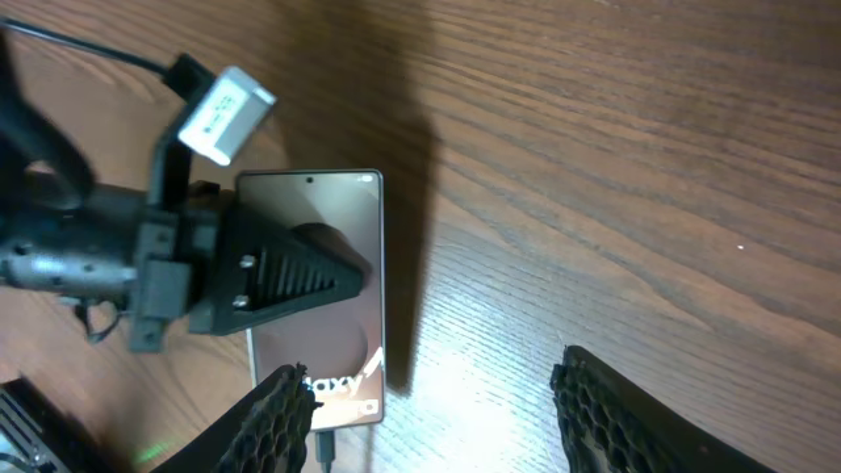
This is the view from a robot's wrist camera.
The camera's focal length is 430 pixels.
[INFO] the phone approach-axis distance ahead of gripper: 14.1 cm
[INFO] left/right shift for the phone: left by 4.9 cm
